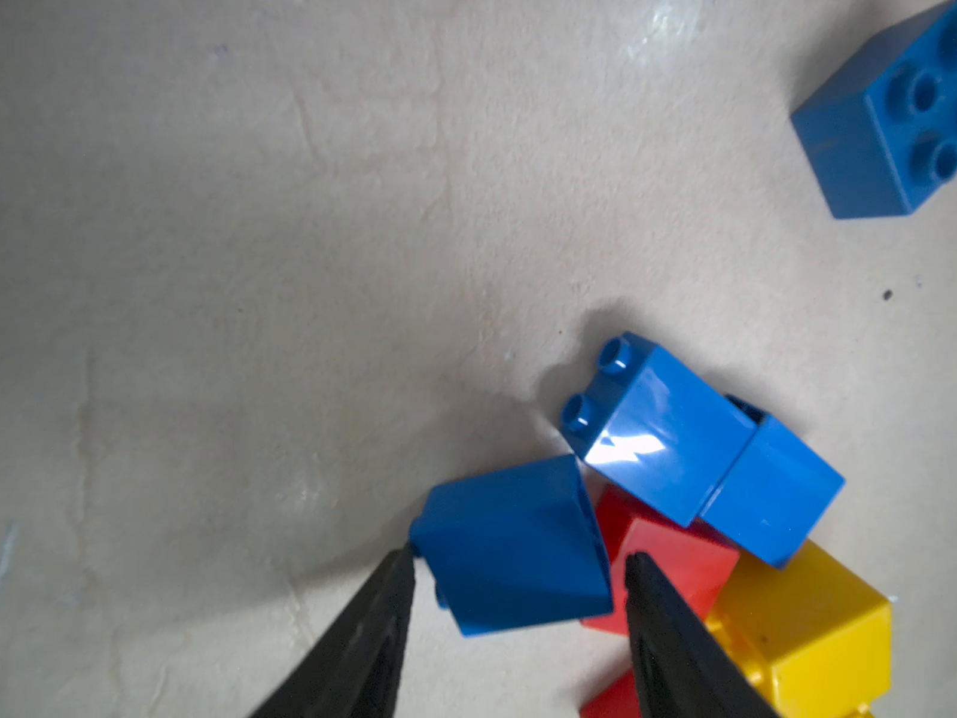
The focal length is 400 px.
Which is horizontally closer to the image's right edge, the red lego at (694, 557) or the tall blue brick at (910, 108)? the tall blue brick
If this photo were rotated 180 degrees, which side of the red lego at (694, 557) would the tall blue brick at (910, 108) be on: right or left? left
